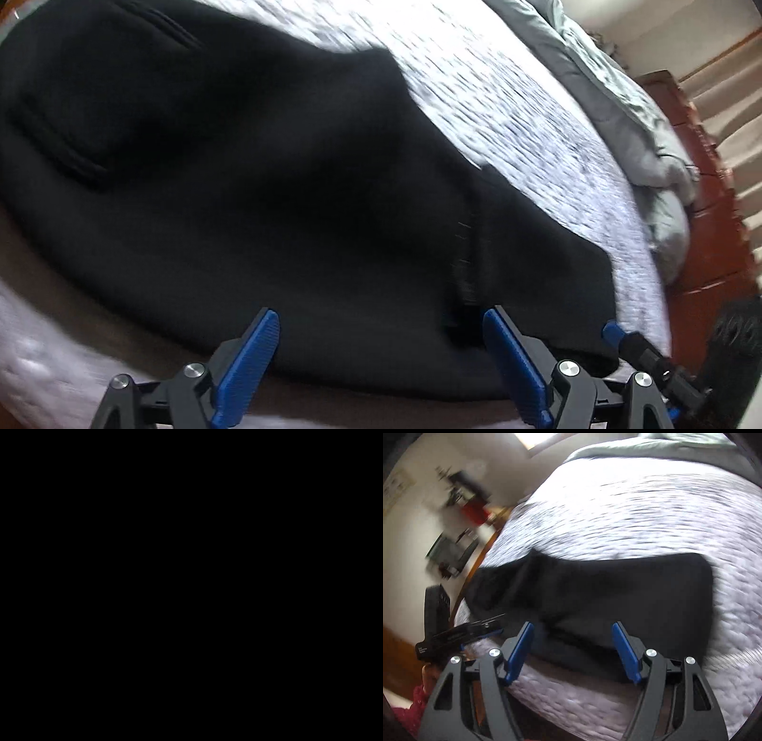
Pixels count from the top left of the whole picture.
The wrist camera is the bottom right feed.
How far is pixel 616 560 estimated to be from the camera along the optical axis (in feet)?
0.784

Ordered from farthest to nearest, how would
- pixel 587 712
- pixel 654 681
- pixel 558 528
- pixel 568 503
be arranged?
pixel 568 503
pixel 558 528
pixel 587 712
pixel 654 681

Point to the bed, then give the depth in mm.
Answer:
(620, 515), 312 mm

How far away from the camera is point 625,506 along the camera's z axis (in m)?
0.323

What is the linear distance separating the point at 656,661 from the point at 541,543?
15.68 inches

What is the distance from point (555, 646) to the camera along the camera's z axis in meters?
0.222

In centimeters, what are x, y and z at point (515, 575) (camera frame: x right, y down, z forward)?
(-14.5, -3.3, 34.5)

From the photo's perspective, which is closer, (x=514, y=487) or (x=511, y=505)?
(x=514, y=487)

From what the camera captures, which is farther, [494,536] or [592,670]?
[494,536]

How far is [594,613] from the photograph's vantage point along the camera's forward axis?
0.216 metres

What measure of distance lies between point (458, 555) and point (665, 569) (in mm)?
2177

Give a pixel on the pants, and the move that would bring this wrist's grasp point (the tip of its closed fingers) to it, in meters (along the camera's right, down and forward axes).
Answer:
(620, 594), offset (0.069, -0.028, 0.082)

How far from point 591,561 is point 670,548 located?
149 millimetres

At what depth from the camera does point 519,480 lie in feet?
5.767

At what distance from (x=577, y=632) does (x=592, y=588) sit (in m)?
0.074

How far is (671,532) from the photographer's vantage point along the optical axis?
21.9 cm

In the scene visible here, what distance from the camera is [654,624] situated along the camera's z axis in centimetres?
17.0

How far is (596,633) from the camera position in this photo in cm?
19.5

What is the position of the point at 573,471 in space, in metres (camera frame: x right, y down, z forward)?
(0.004, -0.857, 0.808)
